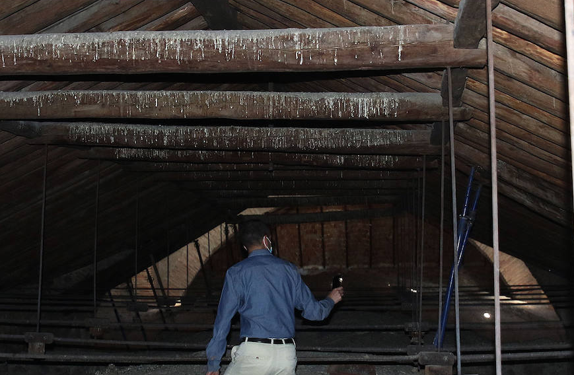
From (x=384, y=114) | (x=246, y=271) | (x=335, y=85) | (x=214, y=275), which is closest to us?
(x=246, y=271)

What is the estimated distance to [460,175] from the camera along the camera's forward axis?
8.23m

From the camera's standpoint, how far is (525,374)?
11967 mm

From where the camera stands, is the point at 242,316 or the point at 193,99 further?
the point at 193,99

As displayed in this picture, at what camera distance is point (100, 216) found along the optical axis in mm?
10141

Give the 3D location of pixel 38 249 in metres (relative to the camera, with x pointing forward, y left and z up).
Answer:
(10.48, 3.56, -0.89)

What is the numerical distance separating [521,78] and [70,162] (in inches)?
207

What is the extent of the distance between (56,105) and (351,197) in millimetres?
6729

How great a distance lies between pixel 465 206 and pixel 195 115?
2.43 m

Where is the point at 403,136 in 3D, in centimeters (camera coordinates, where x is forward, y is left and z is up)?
(674, -105, 46)

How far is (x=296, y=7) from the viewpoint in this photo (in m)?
5.10

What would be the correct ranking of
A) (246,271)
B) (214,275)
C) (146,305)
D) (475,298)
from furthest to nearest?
1. (214,275)
2. (475,298)
3. (146,305)
4. (246,271)

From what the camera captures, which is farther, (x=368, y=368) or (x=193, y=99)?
(x=368, y=368)

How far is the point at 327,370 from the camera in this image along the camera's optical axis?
8.06 m

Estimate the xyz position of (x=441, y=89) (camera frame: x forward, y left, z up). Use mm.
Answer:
(5401, -1110, 704)

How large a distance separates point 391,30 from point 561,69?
3.08ft

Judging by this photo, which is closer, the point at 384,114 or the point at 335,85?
the point at 384,114

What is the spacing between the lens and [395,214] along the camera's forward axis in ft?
46.5

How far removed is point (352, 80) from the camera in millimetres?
6833

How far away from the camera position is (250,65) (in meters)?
4.43

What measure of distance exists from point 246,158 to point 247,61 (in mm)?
3732

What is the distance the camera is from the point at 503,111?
16.6ft

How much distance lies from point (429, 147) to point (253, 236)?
9.03 ft
